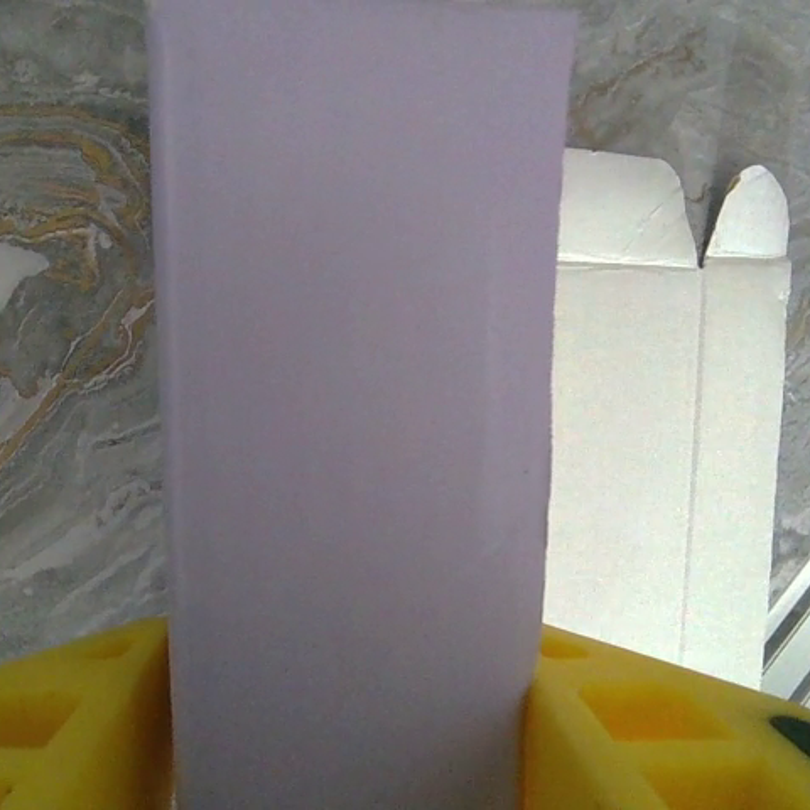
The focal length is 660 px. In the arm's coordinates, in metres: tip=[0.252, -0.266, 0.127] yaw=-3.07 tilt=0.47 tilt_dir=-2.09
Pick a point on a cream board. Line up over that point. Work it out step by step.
Cream board: at (670, 345)
Spot straight below the gripper: (329, 655)
Error right in the image ≈ 0.162 m
Error up in the image ≈ 0.049 m
Image right, in the arm's axes = (cos(yaw), sin(yaw)) = (cos(-3.07), sin(-3.07)) = (-0.997, -0.072)
Image up, in the arm's axes = (-sin(yaw), cos(yaw)) = (0.072, -0.997)
Move = error right × image right + error up × image up = 0.162 × (-0.997, -0.072) + 0.049 × (0.072, -0.997) = (-0.158, -0.061) m
New position = tip + move = (0.252, -0.266) + (-0.158, -0.061) = (0.094, -0.327) m
Distance to move = √((-0.158)² + (-0.061)²) = 0.169 m
Already lined up (within 0.02 m)? 0.169 ≥ 0.02, so no
